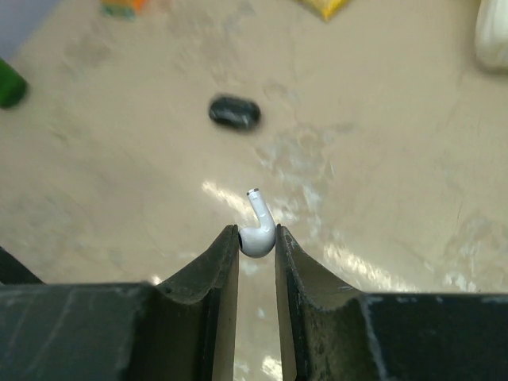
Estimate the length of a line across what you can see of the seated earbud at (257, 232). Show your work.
True size ≈ 3.1 cm
Endpoints: (257, 189), (257, 257)
Size in the image = 257 - 189 = 68 px
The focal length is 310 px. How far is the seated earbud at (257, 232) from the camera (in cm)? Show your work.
Depth = focal length × true size / size in the image = 310 × 3.1 / 68 = 14.1 cm
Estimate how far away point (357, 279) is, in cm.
30.2
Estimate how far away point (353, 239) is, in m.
0.316
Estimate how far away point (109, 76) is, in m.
0.464
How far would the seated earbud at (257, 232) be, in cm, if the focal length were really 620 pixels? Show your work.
Depth = focal length × true size / size in the image = 620 × 3.1 / 68 = 28.3 cm
